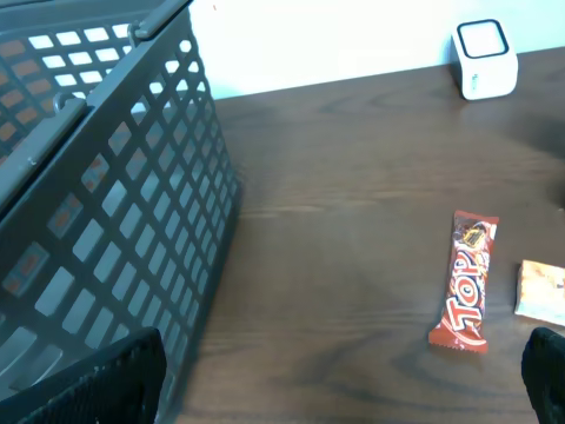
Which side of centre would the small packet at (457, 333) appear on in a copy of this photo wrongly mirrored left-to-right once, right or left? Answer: left
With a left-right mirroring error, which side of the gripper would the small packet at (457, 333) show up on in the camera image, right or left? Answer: left
